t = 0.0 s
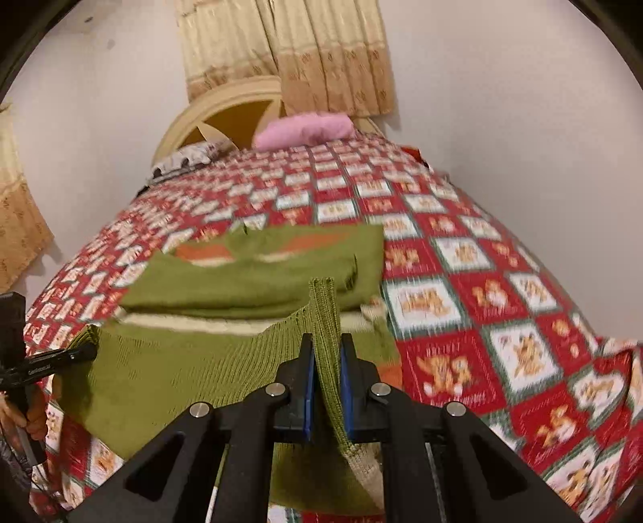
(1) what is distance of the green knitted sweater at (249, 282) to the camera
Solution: ~31.1 cm
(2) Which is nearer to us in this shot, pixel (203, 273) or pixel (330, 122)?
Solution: Pixel (203, 273)
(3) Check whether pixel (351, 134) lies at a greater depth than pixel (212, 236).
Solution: Yes
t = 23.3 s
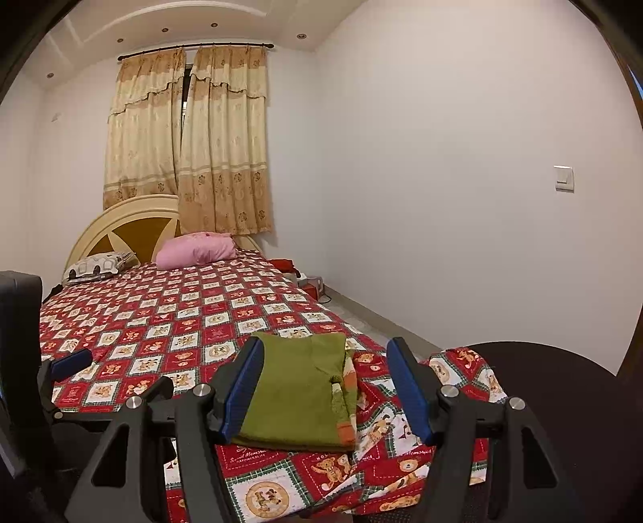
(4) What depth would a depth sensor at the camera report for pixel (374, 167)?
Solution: ~150.6 cm
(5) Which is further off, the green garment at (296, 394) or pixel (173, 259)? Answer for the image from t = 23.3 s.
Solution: Pixel (173, 259)
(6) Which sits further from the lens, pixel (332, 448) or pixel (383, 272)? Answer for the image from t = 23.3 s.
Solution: Pixel (383, 272)
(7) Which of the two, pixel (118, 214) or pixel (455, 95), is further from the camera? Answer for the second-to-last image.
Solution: Pixel (455, 95)
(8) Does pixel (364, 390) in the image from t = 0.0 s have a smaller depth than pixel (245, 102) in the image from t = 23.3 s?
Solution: Yes
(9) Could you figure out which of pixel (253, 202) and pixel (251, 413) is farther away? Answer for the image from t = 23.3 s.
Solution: Pixel (253, 202)
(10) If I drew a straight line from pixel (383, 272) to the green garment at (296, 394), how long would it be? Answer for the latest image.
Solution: ~142.3 cm
